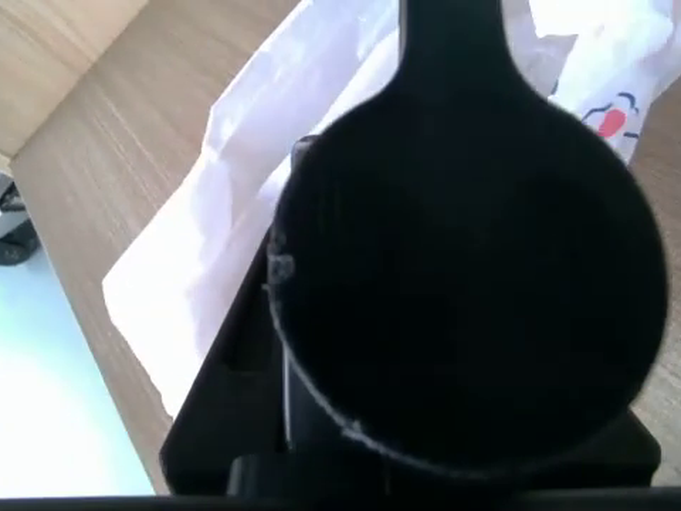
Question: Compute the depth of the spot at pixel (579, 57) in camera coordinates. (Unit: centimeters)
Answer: 18.7 centimeters

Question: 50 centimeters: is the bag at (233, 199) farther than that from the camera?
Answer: nope

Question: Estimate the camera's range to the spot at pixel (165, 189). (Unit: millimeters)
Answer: 357 millimeters

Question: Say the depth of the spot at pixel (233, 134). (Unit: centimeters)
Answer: 30.2 centimeters

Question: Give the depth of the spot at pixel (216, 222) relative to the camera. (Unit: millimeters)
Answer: 280 millimeters

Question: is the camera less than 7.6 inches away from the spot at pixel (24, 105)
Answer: nope

